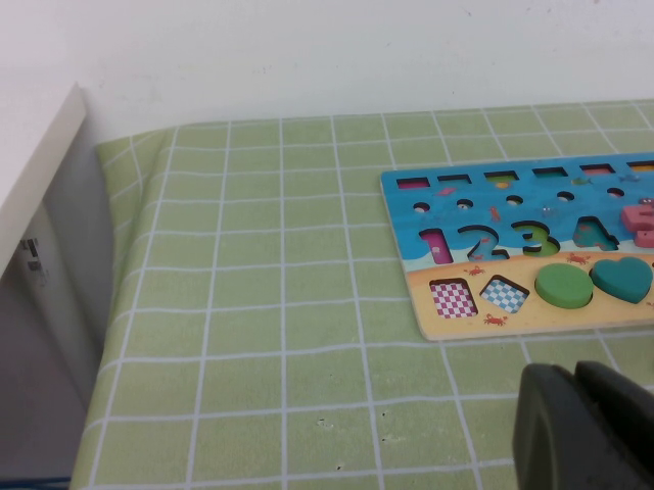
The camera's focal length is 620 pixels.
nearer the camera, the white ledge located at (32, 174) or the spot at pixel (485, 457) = the spot at pixel (485, 457)
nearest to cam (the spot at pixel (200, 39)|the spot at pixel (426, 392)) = the spot at pixel (426, 392)
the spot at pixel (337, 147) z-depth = 58.8 cm
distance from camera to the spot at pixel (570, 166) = 54.7 cm
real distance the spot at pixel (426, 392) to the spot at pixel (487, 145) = 30.1 cm
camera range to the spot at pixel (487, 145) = 58.6 cm
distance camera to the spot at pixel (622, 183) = 52.5 cm
